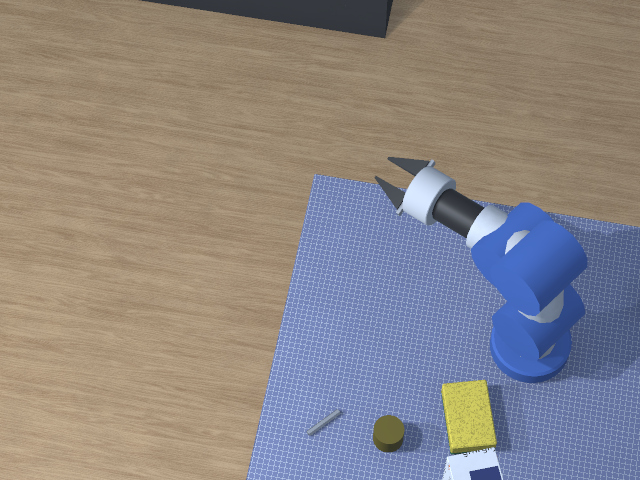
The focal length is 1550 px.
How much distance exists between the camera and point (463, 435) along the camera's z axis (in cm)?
238.5

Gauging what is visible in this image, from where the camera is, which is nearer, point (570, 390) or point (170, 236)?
point (570, 390)

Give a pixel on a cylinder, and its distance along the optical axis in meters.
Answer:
(388, 433), 2.379 meters

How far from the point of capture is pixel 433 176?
2401mm

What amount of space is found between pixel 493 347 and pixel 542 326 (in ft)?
0.472

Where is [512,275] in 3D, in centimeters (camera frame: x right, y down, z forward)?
(27.7, 5.1, 222.7)

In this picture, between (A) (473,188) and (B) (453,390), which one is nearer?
(B) (453,390)

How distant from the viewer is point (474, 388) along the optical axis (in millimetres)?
2422

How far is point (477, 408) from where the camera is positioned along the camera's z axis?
2.406m

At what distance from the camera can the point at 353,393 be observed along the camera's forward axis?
2.451 metres

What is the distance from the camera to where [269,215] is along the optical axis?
3457 millimetres

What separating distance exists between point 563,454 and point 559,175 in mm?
1212

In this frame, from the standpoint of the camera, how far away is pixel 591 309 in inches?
99.17

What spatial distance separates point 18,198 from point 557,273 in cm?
162.0

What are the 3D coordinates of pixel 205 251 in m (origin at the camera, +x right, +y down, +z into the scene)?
(-0.253, 0.025, 3.414)

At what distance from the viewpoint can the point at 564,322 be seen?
2349 millimetres

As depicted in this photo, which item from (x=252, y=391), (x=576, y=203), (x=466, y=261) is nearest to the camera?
(x=466, y=261)

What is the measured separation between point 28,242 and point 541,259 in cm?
154.1
